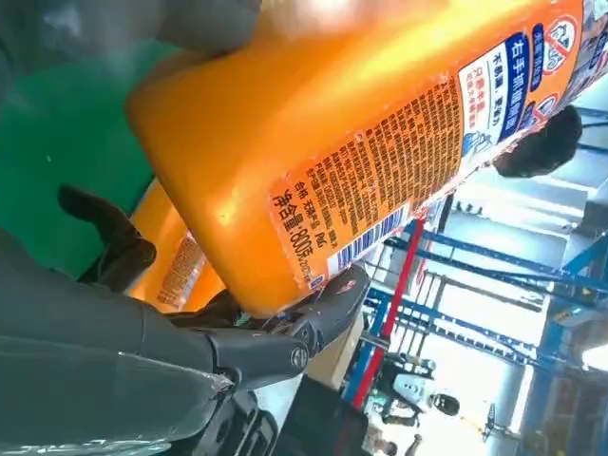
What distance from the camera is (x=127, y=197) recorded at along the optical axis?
1.216ft

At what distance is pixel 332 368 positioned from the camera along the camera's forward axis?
1089 mm

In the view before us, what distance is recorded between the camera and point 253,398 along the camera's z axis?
723 mm

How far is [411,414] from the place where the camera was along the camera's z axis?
143.09 inches

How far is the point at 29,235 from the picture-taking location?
288 millimetres

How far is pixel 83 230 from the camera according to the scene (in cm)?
33.2

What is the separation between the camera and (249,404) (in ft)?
2.330

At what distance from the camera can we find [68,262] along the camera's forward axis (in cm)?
33.0
